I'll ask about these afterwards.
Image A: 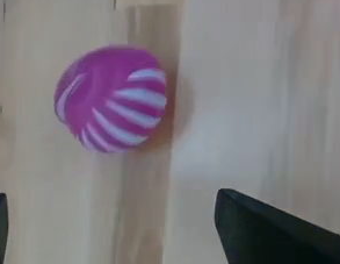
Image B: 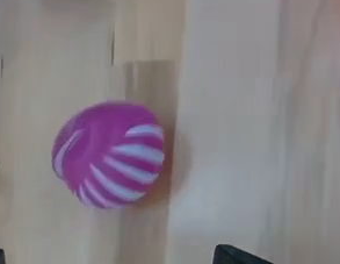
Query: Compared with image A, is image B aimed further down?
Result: no
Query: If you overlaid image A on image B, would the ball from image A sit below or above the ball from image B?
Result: above
